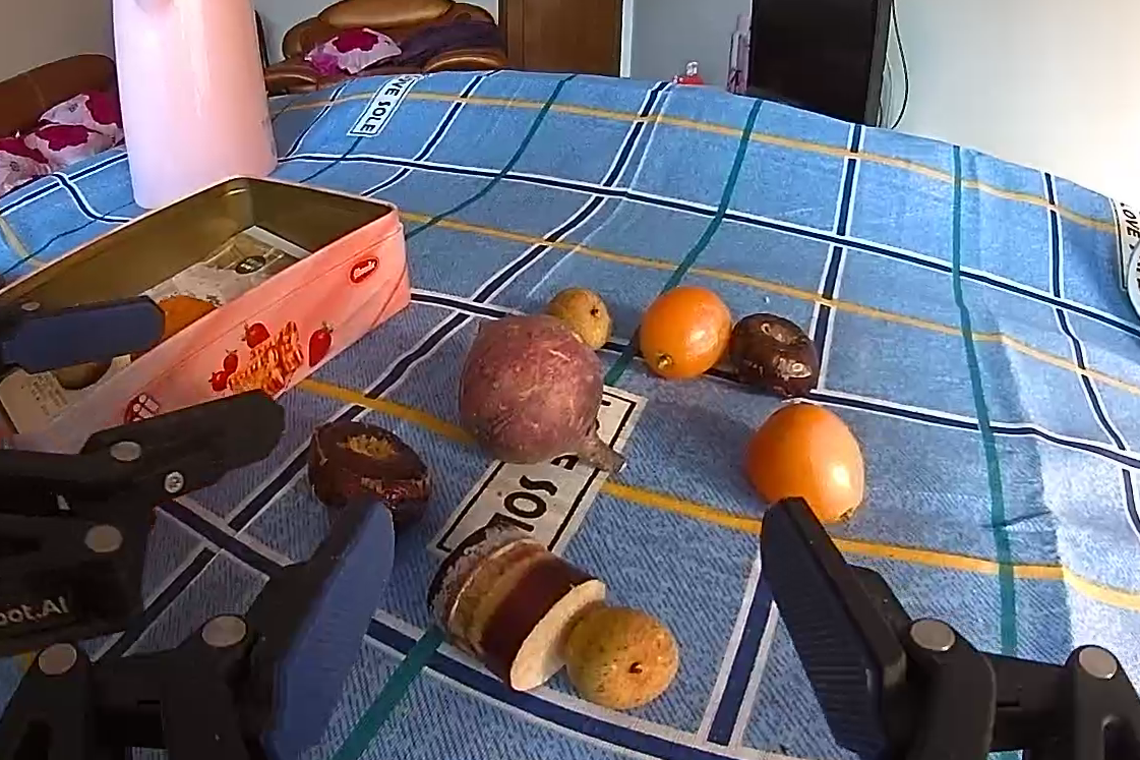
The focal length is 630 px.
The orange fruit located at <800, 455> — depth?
177 millimeters
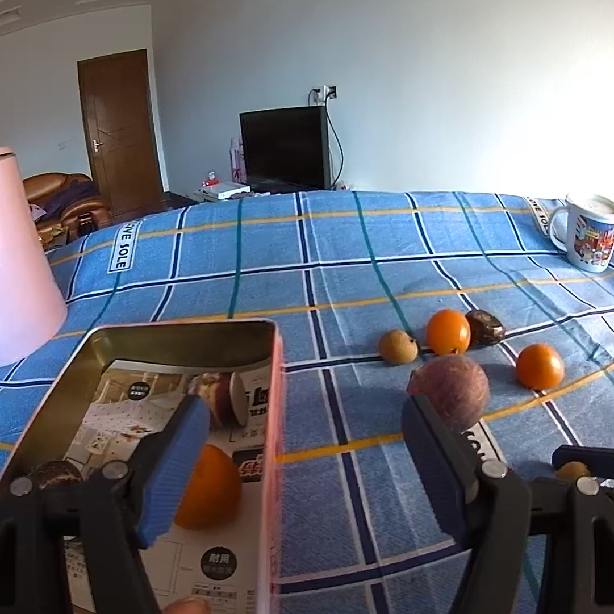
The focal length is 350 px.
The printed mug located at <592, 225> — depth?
337 millimeters
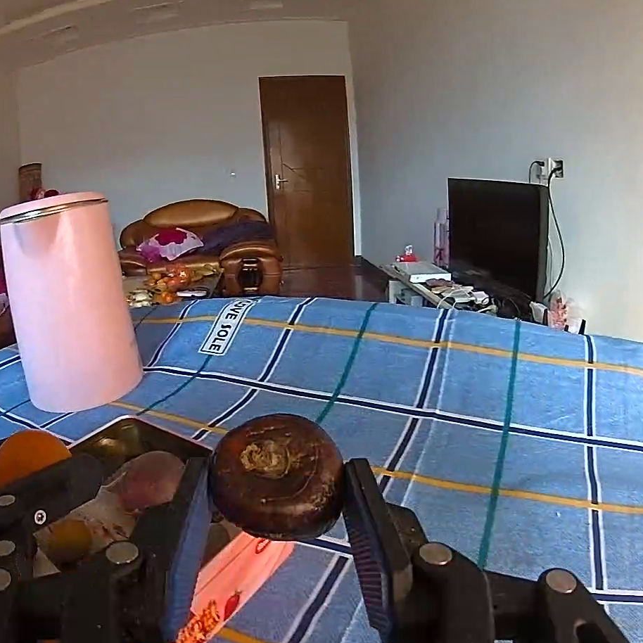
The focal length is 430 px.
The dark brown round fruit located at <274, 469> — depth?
111 millimeters
